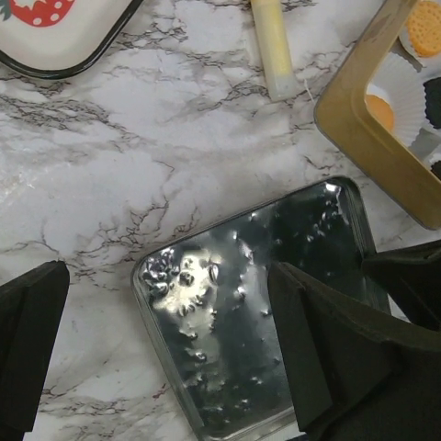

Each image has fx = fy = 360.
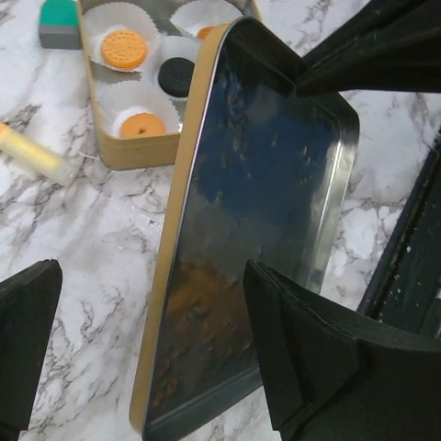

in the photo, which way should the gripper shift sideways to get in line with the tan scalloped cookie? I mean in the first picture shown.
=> right
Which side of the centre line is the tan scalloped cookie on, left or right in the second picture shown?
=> left
